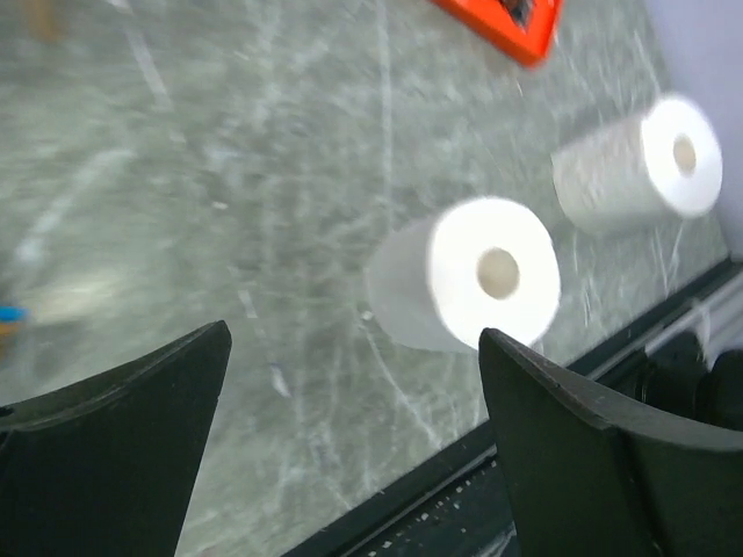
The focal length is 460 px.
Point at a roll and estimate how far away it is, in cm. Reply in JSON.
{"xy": [468, 269], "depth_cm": 29.7}
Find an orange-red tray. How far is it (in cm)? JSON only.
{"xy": [527, 45], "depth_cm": 44.9}
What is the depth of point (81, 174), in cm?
30.0
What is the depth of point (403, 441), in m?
0.38
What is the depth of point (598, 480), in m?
0.07
